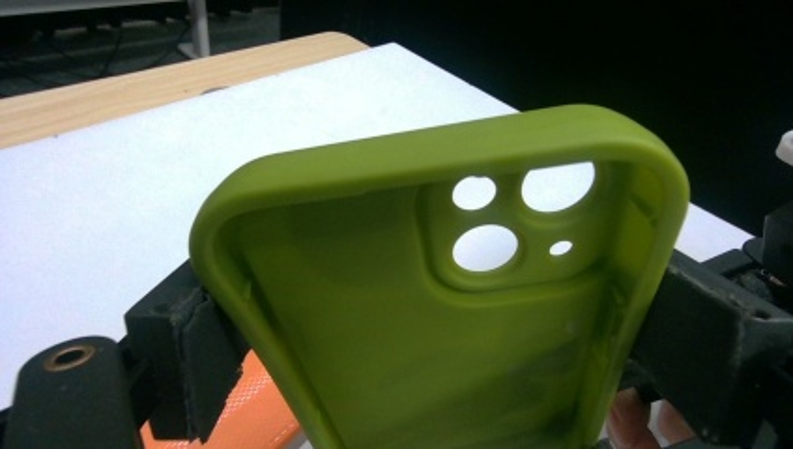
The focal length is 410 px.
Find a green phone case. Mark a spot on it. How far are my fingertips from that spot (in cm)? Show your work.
Where the fingertips would meet: pixel (433, 247), depth ≈ 11.2 cm
Green phone case: pixel (440, 309), depth ≈ 8.3 cm
Forward = object depth - fingertip depth = 8.3 - 11.2 = -2.9 cm
Right of the fingertips ≈ -0.1 cm
Down from the fingertips ≈ 1.1 cm
Distance = √(forward² + right² + down²) = √((-2.9)² + (-0.1)² + 1.1²) = 3.1 cm
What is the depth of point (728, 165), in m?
0.65
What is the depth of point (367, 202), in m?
0.07
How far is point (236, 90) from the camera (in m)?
0.38
